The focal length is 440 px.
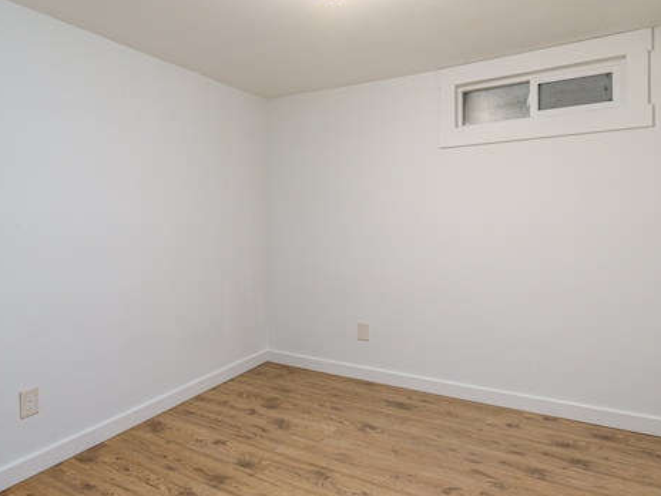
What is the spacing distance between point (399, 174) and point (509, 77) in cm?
94

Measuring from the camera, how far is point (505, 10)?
222cm

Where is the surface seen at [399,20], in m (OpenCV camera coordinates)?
(0.36, -1.20, 2.29)

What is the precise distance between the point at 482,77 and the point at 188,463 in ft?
9.45

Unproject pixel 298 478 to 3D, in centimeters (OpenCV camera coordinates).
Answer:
(-16, 108, 214)

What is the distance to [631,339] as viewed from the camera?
2.67 metres

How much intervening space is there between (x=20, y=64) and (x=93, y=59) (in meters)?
0.41

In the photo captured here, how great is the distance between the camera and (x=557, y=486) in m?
2.12

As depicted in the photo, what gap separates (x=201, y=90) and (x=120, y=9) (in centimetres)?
101

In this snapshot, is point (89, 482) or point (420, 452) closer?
point (89, 482)

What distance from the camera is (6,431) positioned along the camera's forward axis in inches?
78.3

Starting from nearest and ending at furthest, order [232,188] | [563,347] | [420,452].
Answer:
[420,452] < [563,347] < [232,188]

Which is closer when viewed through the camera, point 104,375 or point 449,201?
point 104,375

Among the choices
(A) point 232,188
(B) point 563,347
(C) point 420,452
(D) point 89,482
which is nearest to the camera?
(D) point 89,482

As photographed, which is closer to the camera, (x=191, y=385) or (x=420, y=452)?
(x=420, y=452)

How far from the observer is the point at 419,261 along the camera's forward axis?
3.23 metres

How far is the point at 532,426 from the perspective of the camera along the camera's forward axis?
8.96 ft

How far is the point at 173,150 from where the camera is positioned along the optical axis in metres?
2.83

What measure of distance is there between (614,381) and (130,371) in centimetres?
284

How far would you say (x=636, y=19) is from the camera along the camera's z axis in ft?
7.74

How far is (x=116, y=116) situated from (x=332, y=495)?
2.27 m

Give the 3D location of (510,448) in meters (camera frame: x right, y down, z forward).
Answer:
(0.94, 1.05, 2.47)

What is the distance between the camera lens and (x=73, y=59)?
2200mm
